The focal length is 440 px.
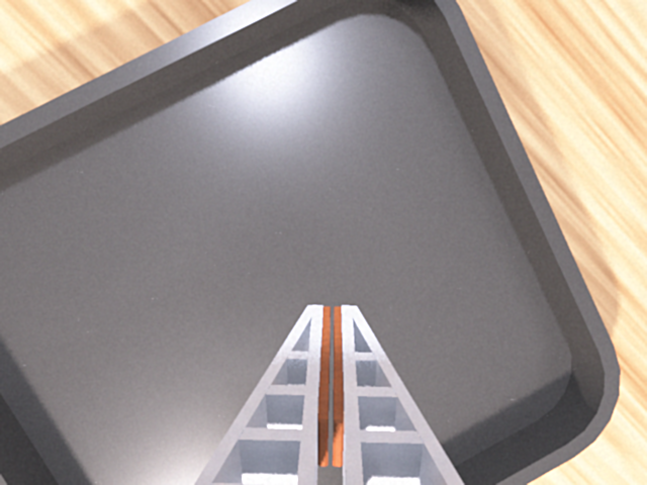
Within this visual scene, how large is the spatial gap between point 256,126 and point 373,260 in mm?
79

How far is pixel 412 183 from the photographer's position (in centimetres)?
20.1

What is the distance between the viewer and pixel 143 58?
16.5cm

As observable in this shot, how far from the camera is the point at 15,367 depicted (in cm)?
19.1

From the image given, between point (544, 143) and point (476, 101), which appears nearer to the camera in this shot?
point (476, 101)

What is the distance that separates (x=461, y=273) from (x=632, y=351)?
3.90 inches

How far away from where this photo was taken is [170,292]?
0.195 meters

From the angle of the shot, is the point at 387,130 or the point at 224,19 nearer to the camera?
the point at 224,19

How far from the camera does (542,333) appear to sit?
0.212m

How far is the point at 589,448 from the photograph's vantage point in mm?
222

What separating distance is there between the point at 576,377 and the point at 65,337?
23.5 cm

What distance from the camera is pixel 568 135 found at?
0.209 metres

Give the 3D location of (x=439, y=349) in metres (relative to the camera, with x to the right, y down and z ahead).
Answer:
(0.055, 0.050, 0.208)

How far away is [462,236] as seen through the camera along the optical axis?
8.07 inches

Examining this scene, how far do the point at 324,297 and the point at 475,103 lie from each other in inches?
4.17

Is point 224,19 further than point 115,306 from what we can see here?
No

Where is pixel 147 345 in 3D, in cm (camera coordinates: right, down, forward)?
(-7.8, 4.5, 19.6)
